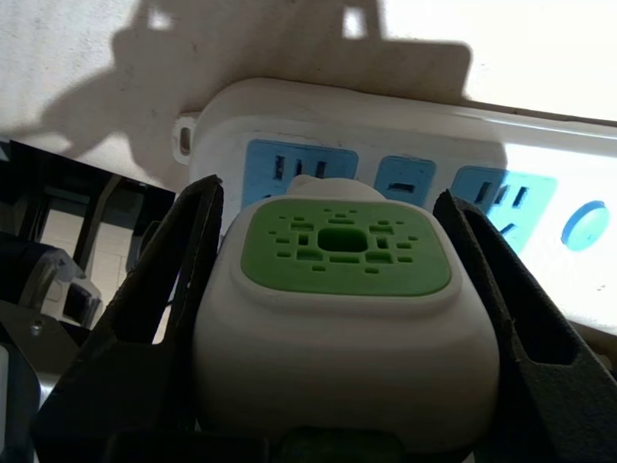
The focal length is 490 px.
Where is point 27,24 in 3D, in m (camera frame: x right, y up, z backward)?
(-0.093, 0.068, -0.160)

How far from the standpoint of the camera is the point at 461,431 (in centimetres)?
7.8

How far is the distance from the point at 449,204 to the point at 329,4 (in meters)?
0.080

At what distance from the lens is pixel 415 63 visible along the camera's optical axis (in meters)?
0.170

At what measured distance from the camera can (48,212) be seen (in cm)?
75.8

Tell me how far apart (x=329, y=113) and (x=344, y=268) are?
0.082 m

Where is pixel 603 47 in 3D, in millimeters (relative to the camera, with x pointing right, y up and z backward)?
(98, 61, -169)

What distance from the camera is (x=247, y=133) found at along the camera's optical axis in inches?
5.98

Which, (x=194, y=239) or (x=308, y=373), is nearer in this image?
(x=308, y=373)

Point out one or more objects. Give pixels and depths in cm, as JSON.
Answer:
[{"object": "power strip", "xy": [446, 166], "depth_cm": 16.2}]

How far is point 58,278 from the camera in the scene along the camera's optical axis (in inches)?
17.95

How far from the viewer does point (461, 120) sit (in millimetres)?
165

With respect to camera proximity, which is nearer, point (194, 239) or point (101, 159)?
point (194, 239)

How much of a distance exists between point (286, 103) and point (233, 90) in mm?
21

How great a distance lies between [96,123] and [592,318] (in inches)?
9.51

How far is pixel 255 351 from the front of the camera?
0.076m

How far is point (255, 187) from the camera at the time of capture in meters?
0.161
